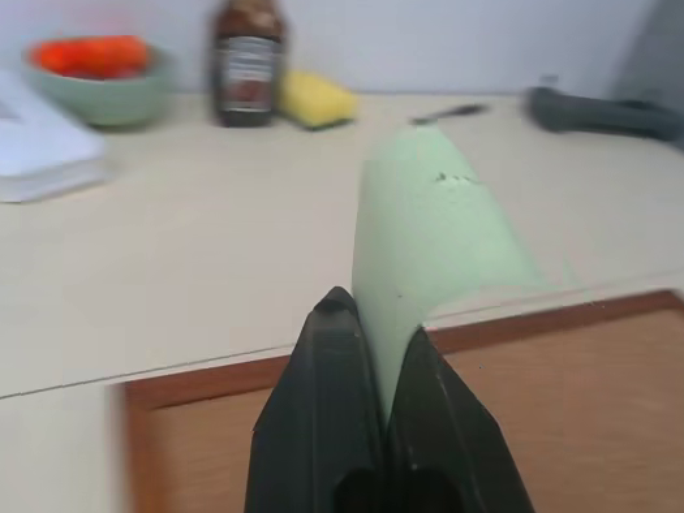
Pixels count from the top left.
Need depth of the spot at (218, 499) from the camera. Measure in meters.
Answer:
0.206 m.
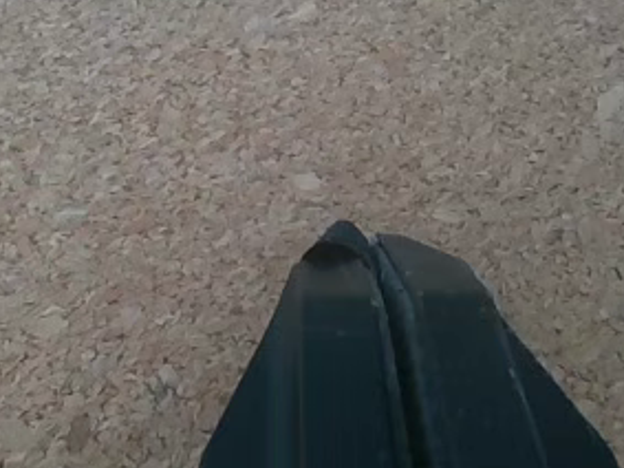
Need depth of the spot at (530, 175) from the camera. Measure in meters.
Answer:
0.117 m.
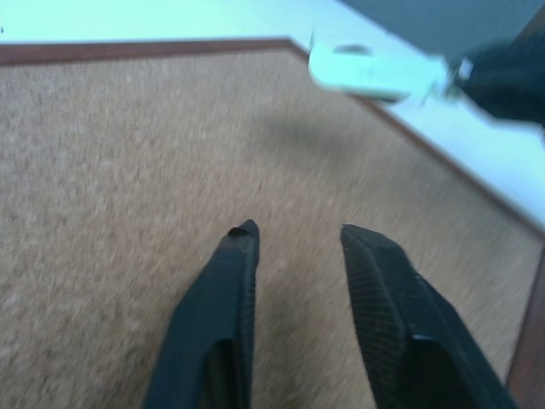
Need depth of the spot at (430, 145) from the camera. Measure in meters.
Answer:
0.298 m.
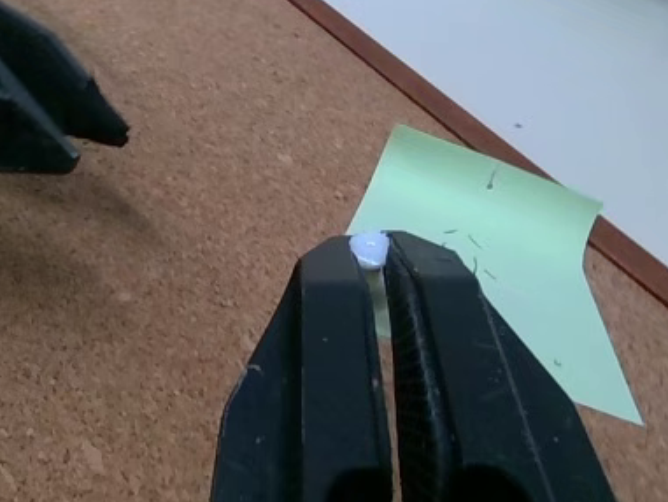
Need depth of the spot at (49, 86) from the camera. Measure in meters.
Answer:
0.175 m.
